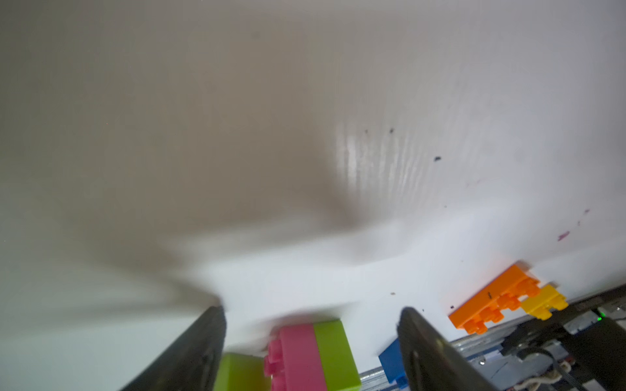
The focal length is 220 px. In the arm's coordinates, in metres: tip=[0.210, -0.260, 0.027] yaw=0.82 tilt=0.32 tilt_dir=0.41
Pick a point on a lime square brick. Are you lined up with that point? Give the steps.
Lime square brick: at (342, 378)
Going straight down, the gripper lands at: (302, 289)
Error right in the image: about 0.013 m
Error up in the image: about -0.041 m
Image right, in the arm's axes = (cos(yaw), sin(yaw)) = (cos(0.82), sin(0.82)) = (0.682, 0.731)
Image up, in the arm's axes = (-sin(yaw), cos(yaw)) = (-0.731, 0.682)
Move = error right * image right + error up * image up = 0.013 * (0.682, 0.731) + (-0.041) * (-0.731, 0.682) = (0.039, -0.018) m
New position = tip + move = (0.210, -0.260) + (0.039, -0.018) = (0.249, -0.278) m
Length of the move = sqrt(0.039^2 + (-0.018)^2) = 0.043 m
Lined up (within 0.02 m)? 0.043 >= 0.02, so no
